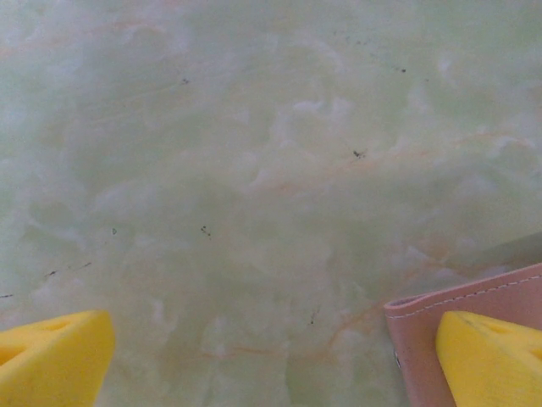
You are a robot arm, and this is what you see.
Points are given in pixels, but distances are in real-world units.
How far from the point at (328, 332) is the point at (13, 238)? 104 mm
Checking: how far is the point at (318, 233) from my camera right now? 103 mm
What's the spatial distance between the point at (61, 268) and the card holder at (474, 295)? 125 mm
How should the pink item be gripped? Grip it gently by its edge so the stitched material isn't scratched or creased.
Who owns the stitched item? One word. Unknown
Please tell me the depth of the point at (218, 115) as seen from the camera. 106 mm
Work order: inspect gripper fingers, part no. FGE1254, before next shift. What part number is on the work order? The part number is FGE1254.
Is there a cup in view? No, there's no cup.
